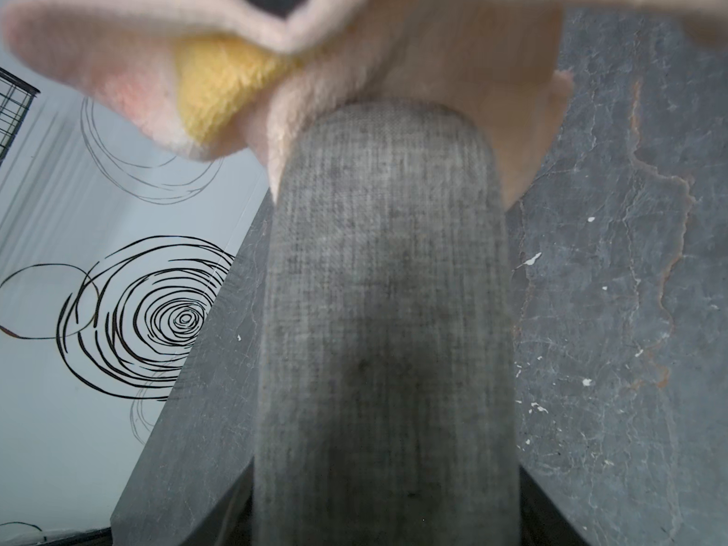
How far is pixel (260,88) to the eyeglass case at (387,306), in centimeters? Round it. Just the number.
6

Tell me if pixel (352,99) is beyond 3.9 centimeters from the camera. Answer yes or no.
yes

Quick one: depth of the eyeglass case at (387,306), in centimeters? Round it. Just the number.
7

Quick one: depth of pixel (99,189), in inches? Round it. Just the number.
20

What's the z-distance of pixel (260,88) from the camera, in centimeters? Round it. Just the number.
7

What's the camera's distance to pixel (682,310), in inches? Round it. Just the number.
8

